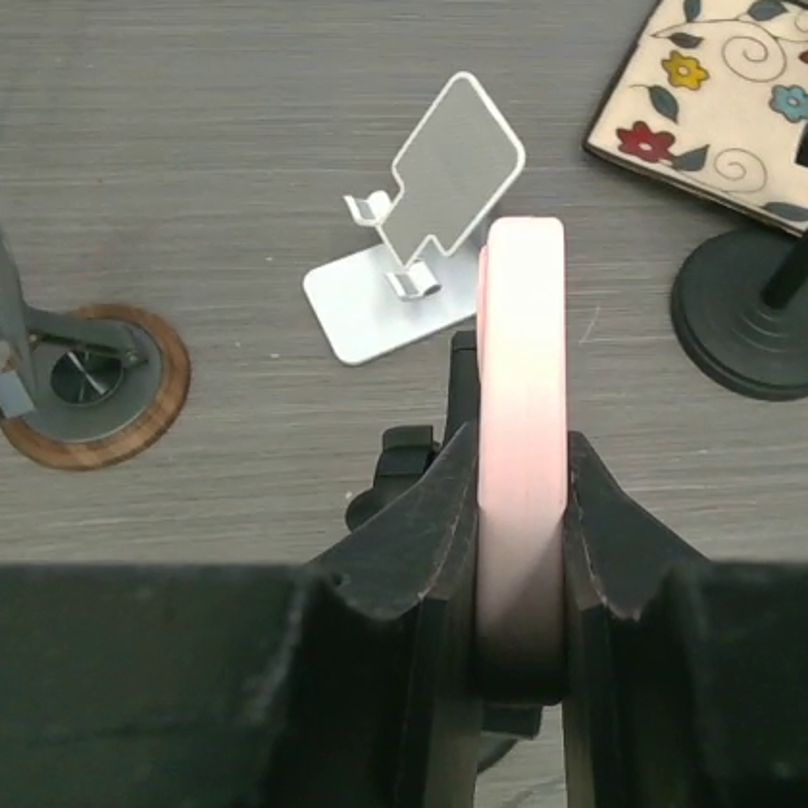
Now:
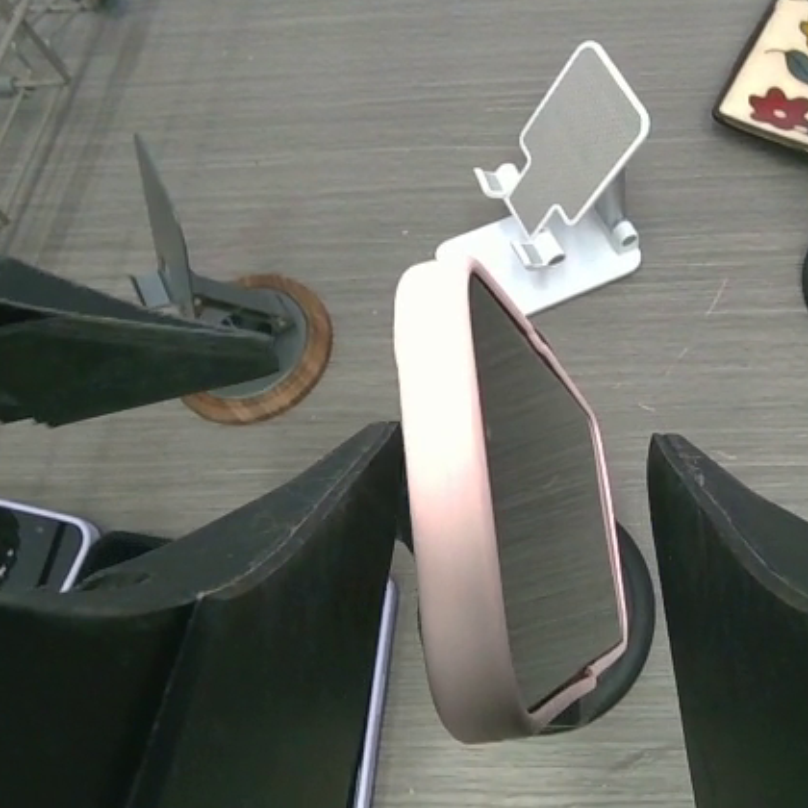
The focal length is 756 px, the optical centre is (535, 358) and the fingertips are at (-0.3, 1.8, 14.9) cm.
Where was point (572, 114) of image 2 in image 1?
[446, 144]
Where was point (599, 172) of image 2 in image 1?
[475, 203]
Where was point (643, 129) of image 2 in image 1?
[519, 162]
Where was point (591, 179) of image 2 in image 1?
[467, 211]
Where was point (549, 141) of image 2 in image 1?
[423, 170]
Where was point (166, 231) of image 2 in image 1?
out of view
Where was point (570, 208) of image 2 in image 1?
[445, 239]
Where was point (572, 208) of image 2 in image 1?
[447, 239]
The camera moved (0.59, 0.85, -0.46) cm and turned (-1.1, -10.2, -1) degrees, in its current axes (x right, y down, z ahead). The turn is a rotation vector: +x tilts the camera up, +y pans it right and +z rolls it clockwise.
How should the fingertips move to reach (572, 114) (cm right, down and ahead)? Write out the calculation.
In image 1: (446, 144)
Lens distortion: small
Without the rotation = (446, 144) rotated by (1.1, 10.2, 1) degrees = (585, 129)
Shift in y = 129 − 114 = 15 px
Pixels from centre = 129 − 358 = -229 px
Depth = (focal length × move down − pixels from centre × move ahead) ÷ shift = (756 × 0.85 − (-229) × (-0.46)) ÷ 15 = (642.6 − 105.34) ÷ 15 = 537.26 ÷ 15 = 35.8 cm
Right of the camera = (x − centre x) × depth ÷ focal length = (572 − 535) × 35.8 ÷ 756 = 1.8 cm
Down from the camera = (y − centre y) × depth ÷ focal length = (114 − 358) × 35.8 ÷ 756 = -11.6 cm
From the fingertips = (right, down, depth) − fingertips = (1.8, -11.6, 35.8) − (-0.3, 1.8, 14.9) = (2.1, -13.4, 20.9) cm
Between the fingers? no
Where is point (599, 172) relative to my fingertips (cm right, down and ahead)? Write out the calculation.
In image 1: (475, 203)
Lens distortion: small
Without the rotation = (475, 203) rotated by (1.1, 10.2, 1) degrees = (613, 188)
Shift in y = 188 − 172 = 16 px
Pixels from centre = 188 − 358 = -170 px
Depth = (focal length × move down − pixels from centre × move ahead) ÷ shift = (756 × 0.85 − (-170) × (-0.46)) ÷ 16 = (642.6 − 78.2) ÷ 16 = 564.4 ÷ 16 = 35.3 cm
Right of the camera = (x − centre x) × depth ÷ focal length = (599 − 535) × 35.3 ÷ 756 = 3.0 cm
Down from the camera = (y − centre y) × depth ÷ focal length = (172 − 358) × 35.3 ÷ 756 = -8.7 cm
From the fingertips = (right, down, depth) − fingertips = (3.0, -8.7, 35.3) − (-0.3, 1.8, 14.9) = (3.3, -10.5, 20.4) cm
Between the fingers? no
